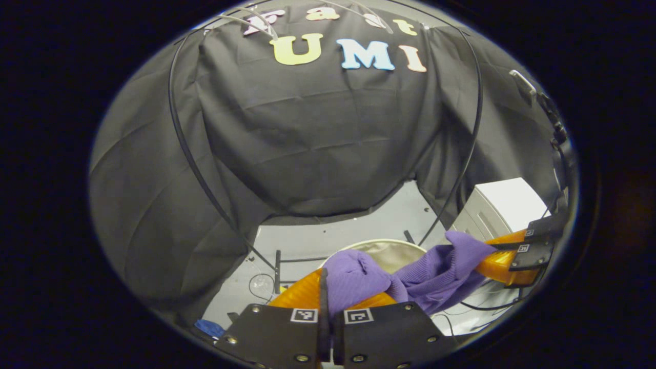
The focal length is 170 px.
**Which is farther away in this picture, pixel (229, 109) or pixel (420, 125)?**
pixel (420, 125)

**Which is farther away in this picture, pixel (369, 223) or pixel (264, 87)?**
pixel (369, 223)

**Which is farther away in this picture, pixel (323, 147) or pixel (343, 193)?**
pixel (343, 193)

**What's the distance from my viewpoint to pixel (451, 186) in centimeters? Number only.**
105.8

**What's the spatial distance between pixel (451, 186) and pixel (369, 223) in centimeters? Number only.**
76.9

